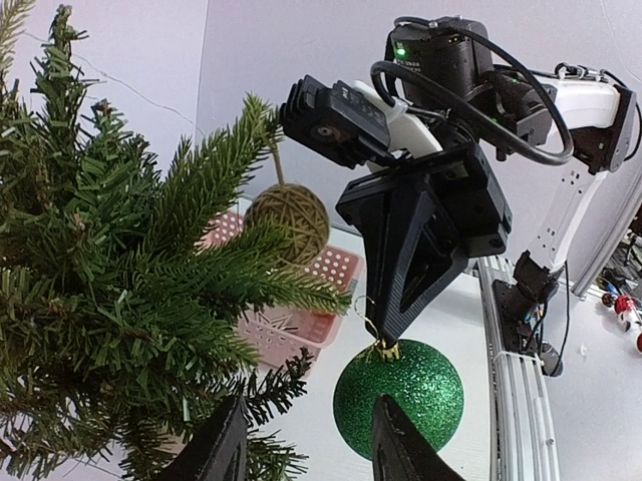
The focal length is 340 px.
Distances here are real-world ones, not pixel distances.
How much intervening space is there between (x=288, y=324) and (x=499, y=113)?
0.40 meters

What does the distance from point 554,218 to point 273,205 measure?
47.4 cm

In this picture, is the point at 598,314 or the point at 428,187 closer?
the point at 428,187

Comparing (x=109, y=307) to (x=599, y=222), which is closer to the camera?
(x=109, y=307)

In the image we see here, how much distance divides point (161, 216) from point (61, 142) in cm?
6.3

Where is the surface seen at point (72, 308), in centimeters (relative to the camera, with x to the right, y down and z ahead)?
(-8.5, 2.6, 9.9)

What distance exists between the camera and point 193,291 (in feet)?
0.48

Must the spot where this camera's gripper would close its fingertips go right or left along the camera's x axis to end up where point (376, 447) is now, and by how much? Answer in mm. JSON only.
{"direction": "right", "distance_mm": 19}

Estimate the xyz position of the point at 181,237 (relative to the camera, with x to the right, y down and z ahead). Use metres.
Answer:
(-0.064, 0.001, 0.158)

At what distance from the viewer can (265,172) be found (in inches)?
30.94

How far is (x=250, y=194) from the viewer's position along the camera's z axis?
82.6 cm

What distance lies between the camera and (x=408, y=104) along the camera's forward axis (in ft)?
0.57

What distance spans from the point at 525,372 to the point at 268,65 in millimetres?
765

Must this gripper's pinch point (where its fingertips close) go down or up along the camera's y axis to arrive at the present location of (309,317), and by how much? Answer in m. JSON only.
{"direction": "down", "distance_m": 0.074}

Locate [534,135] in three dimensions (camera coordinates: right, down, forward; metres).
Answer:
(0.181, -0.081, 0.230)

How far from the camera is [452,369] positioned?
0.550 feet

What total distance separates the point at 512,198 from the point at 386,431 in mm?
728

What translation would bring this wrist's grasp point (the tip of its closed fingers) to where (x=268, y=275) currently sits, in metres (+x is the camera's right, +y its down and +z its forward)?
(-0.020, -0.034, 0.068)

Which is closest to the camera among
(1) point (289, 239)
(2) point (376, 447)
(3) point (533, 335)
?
(2) point (376, 447)

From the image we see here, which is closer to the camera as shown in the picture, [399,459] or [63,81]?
[399,459]

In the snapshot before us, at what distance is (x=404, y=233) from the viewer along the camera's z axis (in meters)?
0.17

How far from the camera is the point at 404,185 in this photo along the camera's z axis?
0.599 ft

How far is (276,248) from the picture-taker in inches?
6.76

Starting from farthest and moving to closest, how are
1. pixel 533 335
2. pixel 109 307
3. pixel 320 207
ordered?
pixel 533 335 → pixel 320 207 → pixel 109 307

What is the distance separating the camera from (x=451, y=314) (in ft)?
1.92

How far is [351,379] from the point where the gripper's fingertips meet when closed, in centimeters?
8.2

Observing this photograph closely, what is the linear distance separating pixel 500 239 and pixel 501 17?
0.57 metres
